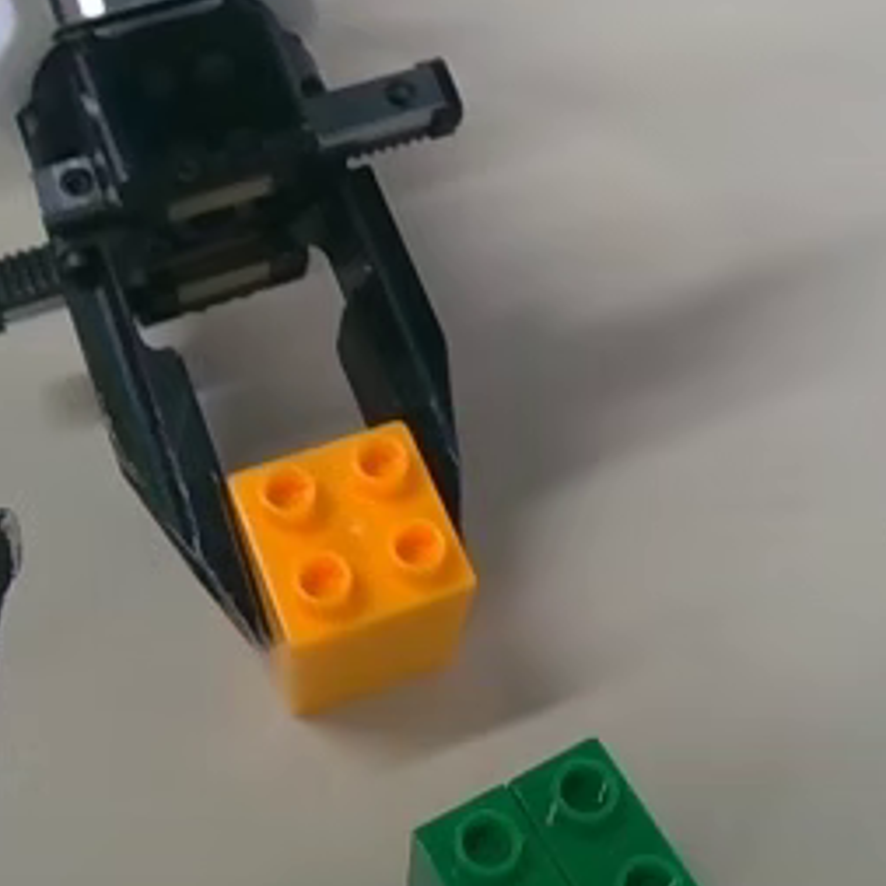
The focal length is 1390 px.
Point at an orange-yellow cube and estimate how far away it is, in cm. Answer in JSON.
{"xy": [362, 565], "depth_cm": 21.3}
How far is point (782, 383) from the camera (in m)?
0.28
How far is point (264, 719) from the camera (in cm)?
23.3
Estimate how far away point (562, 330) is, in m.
0.28
